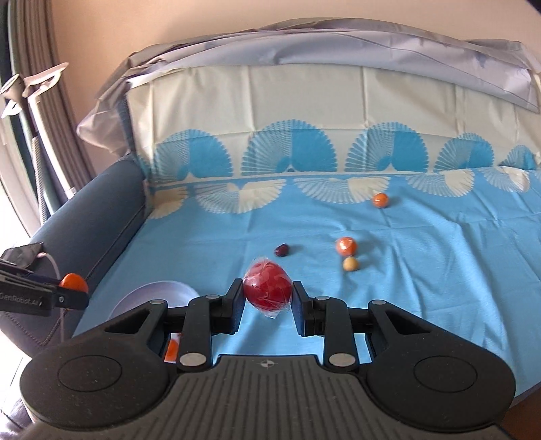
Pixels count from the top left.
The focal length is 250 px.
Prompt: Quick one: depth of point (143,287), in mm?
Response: 440 millimeters

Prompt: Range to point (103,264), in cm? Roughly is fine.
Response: 52 centimeters

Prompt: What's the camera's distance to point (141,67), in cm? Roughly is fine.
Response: 62 centimeters

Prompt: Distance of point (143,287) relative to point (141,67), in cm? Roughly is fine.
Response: 67 centimeters

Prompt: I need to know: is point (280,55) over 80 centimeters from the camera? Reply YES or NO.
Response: NO

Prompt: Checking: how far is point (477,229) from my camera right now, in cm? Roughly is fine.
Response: 44 centimeters

